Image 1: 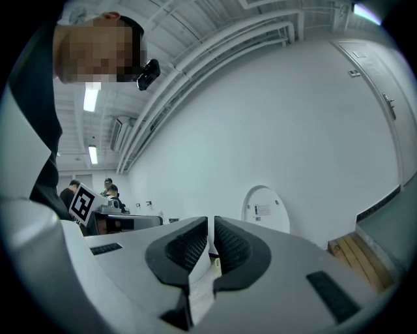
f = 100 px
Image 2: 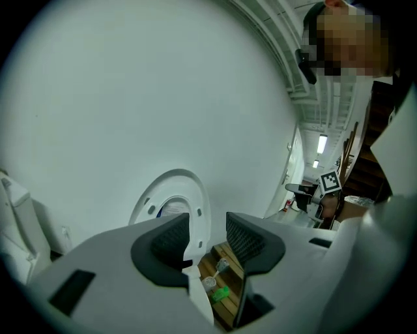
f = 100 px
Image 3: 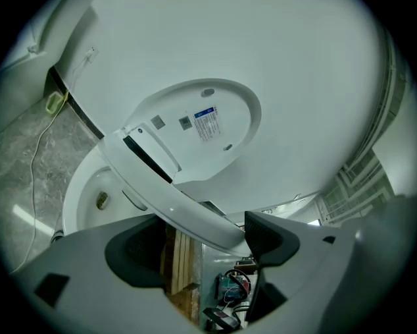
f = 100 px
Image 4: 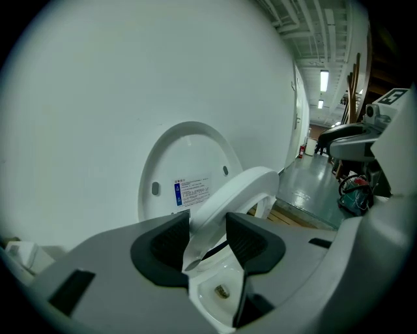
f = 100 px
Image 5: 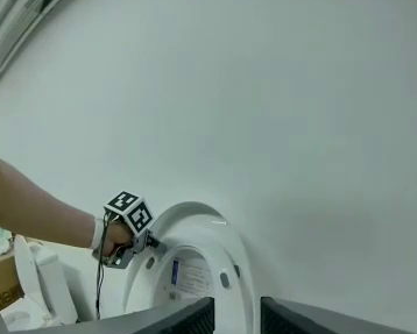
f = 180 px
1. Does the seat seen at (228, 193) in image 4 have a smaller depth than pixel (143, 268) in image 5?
yes
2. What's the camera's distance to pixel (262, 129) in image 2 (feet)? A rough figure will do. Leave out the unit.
3
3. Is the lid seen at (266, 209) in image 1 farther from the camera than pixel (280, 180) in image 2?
no
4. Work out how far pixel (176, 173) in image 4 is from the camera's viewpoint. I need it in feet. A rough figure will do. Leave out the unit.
1
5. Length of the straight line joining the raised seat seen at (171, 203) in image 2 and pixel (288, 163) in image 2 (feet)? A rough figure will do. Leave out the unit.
7
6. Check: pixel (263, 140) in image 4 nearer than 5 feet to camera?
yes
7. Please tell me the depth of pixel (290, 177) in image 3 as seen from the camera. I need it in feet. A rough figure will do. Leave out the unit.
3
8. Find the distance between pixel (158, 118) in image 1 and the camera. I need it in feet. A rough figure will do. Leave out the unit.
6
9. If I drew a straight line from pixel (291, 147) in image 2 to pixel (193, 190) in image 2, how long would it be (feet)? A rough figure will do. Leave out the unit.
7
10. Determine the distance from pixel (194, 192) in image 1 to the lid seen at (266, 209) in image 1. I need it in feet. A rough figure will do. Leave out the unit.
3
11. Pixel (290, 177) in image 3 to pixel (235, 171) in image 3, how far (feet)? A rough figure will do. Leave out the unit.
2
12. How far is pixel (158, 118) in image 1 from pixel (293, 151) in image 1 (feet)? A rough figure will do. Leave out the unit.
8
